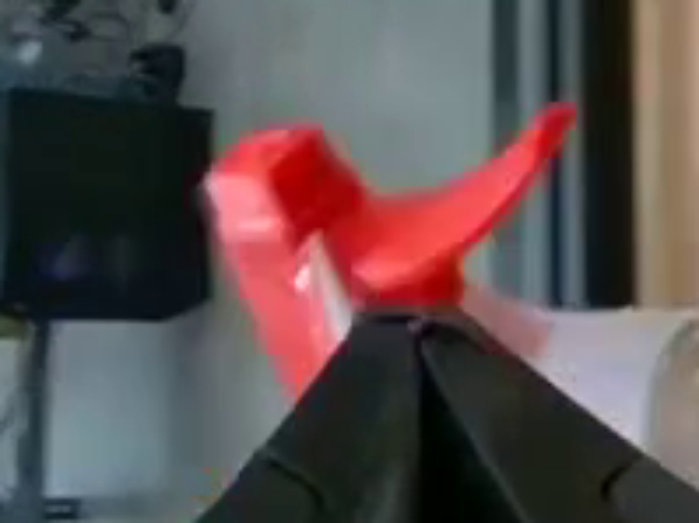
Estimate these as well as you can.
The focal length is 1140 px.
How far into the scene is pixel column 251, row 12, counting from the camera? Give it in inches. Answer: Approx. 102.5 in
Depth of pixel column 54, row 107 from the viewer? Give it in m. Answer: Approx. 2.551 m
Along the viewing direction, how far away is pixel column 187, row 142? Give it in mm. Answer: Approx. 2712 mm
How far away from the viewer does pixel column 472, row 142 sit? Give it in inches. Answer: Approx. 73.1 in
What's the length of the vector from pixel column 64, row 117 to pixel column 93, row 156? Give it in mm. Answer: Approx. 109 mm
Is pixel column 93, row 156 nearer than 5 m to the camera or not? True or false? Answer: True
